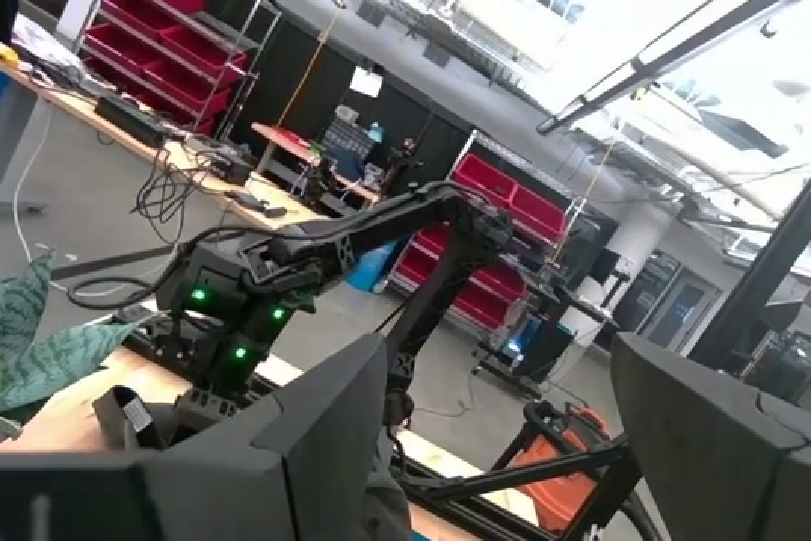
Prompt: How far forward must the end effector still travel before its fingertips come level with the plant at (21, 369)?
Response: 0.183 m.

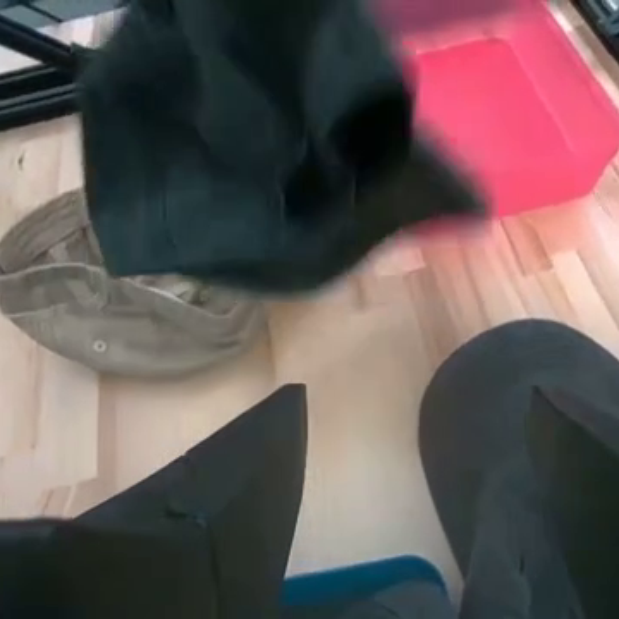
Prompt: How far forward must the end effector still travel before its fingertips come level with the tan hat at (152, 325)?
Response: 0.285 m.

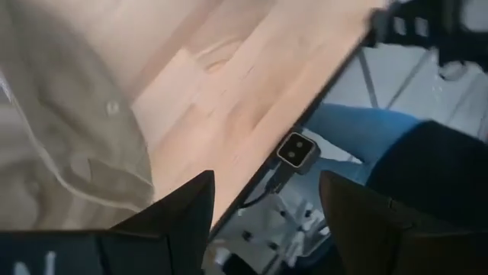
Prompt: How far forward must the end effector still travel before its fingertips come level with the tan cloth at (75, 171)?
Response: 0.049 m.

